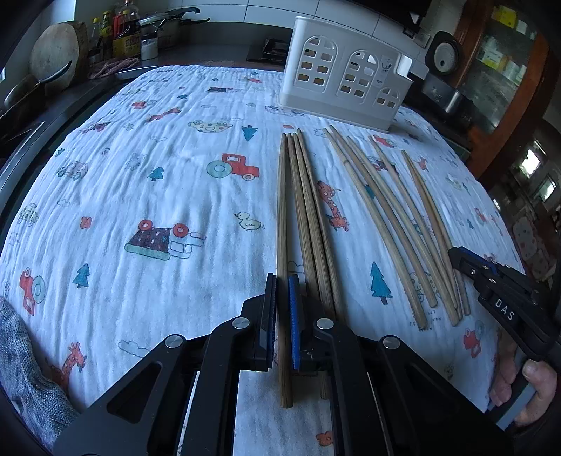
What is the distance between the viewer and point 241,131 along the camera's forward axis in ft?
0.719

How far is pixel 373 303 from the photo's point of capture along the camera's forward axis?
0.439 ft

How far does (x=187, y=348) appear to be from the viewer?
0.217 ft

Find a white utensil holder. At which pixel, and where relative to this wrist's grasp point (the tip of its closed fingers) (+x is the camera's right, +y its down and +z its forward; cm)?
(344, 77), offset (8.5, -24.2, 10.9)

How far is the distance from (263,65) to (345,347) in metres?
0.638

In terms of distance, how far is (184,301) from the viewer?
4.36 inches

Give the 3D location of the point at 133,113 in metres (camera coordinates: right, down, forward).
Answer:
(-0.211, -0.159, 0.219)

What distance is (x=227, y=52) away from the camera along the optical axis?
58.0cm

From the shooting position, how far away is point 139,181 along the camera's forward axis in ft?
0.501

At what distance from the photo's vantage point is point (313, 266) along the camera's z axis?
14.0 cm

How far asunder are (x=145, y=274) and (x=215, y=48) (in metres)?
0.909

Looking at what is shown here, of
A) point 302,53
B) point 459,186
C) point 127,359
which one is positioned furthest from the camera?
point 459,186

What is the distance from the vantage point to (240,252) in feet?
0.450

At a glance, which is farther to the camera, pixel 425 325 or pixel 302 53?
pixel 302 53

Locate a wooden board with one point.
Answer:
(56,53)

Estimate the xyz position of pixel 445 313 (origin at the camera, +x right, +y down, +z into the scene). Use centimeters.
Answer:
(14.0, 7.4, 13.6)

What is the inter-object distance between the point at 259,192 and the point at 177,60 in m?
0.639

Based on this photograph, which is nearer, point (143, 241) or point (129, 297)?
point (129, 297)

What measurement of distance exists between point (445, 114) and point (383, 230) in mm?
1039
